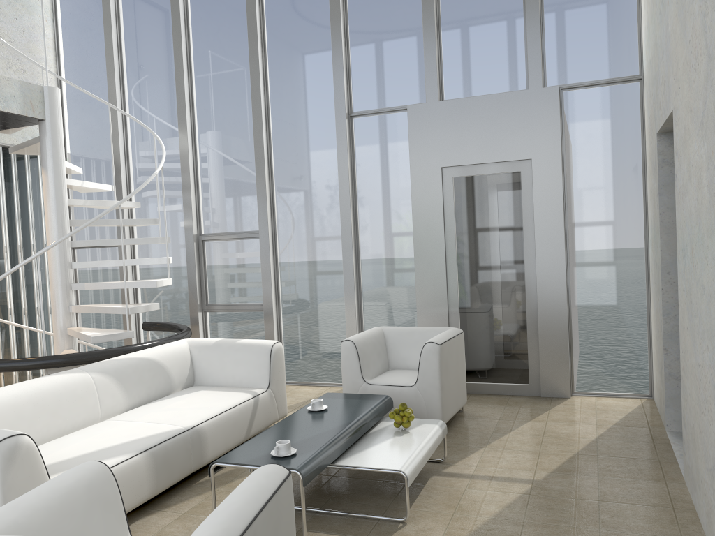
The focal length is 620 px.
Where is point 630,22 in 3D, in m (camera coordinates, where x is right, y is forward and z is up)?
(2.28, 5.18, 2.05)

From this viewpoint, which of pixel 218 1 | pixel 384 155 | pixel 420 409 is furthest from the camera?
pixel 218 1

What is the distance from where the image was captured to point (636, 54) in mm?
5171

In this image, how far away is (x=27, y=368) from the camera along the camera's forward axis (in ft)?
15.3

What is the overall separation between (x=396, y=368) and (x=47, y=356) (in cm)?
274

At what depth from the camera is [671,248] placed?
4.32 m

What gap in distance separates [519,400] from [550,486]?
1.90m

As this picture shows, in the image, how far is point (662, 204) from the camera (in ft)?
14.2

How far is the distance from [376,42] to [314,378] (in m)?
3.40

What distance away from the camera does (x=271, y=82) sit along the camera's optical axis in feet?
20.9

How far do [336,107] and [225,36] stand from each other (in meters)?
1.57

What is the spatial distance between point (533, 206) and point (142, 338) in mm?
4579

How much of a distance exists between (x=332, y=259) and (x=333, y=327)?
0.69m

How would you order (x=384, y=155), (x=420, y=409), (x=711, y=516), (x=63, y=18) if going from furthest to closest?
(x=63, y=18), (x=384, y=155), (x=420, y=409), (x=711, y=516)

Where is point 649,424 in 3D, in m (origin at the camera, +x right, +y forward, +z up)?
(2.15, 4.56, -1.15)

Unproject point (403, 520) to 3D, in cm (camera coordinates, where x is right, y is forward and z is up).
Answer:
(24, 317, -130)

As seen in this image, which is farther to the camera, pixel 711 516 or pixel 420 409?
pixel 420 409

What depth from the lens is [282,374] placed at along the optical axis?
4.90 metres

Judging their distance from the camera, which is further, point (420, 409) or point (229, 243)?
point (229, 243)

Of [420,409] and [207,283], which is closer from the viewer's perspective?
[420,409]

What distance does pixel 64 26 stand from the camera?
23.9 feet

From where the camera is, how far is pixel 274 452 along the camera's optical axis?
315 cm

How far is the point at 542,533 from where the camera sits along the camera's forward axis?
2983 millimetres
